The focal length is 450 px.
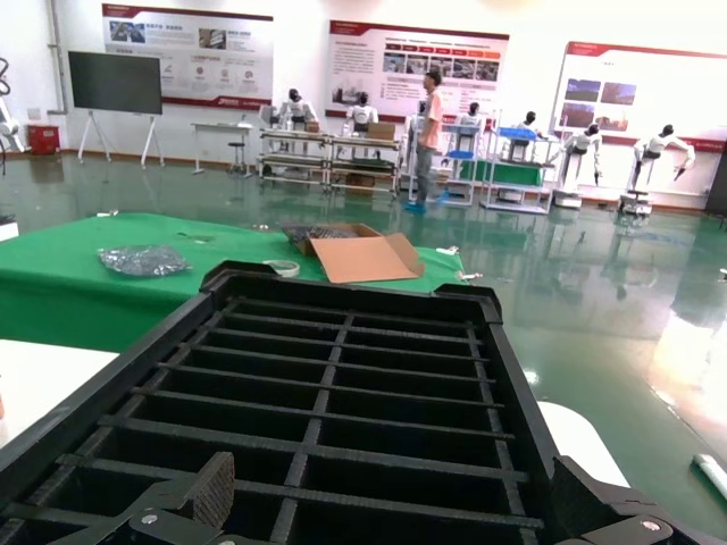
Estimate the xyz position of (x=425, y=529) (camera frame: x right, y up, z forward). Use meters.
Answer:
(0.035, -0.148, 0.256)

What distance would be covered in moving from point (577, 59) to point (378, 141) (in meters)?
3.045

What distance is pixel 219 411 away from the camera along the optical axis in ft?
1.138

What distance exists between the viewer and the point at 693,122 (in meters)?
6.249

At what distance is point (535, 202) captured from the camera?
6291 millimetres

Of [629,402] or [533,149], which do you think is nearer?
[629,402]

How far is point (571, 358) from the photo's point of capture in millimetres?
2443

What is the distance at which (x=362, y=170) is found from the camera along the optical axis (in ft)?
20.120

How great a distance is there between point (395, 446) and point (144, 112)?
7571mm

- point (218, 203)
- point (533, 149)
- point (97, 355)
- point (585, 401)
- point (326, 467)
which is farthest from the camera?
point (533, 149)

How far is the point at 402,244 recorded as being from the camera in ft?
4.135

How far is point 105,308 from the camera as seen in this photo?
3.119 feet

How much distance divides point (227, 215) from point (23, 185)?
248.0 centimetres

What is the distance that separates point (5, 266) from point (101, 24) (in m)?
7.530

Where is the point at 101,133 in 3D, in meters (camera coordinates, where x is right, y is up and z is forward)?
(-4.170, 2.245, 6.958)

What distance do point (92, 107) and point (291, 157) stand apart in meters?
3.161

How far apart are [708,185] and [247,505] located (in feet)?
26.832

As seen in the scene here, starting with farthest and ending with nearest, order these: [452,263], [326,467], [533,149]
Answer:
1. [533,149]
2. [452,263]
3. [326,467]

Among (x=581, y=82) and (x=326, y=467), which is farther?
(x=581, y=82)

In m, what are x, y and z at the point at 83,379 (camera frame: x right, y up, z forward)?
(-0.368, -0.136, 0.575)

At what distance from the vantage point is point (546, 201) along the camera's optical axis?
251.77 inches

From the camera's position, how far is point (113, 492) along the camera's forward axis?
0.906 ft
